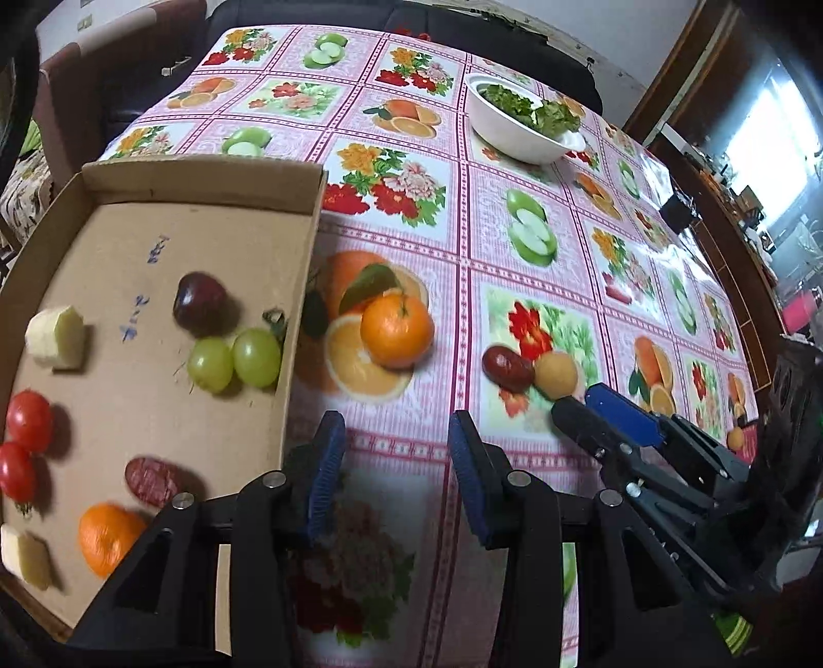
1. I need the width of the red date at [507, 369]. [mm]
19 mm
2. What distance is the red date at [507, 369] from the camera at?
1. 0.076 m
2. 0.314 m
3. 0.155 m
3
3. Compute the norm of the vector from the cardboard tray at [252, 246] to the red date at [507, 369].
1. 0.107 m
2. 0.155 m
2
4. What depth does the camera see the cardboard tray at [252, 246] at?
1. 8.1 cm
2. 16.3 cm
2
